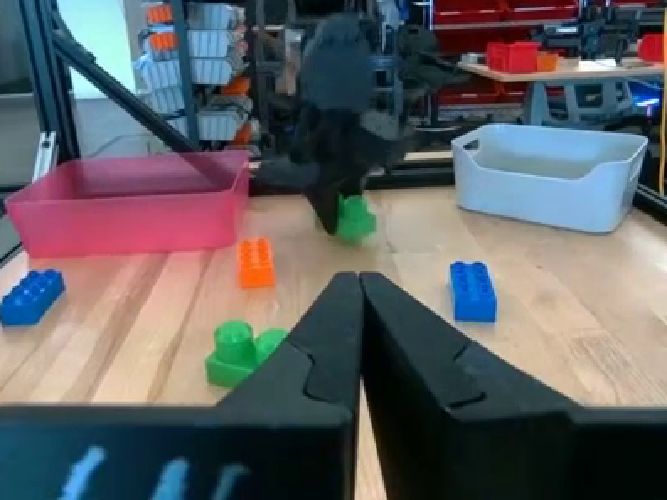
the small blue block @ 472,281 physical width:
3.3 cm.
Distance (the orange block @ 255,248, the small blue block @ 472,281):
20.6 cm.
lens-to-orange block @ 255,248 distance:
53.5 cm.
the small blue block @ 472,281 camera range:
45.0 cm.
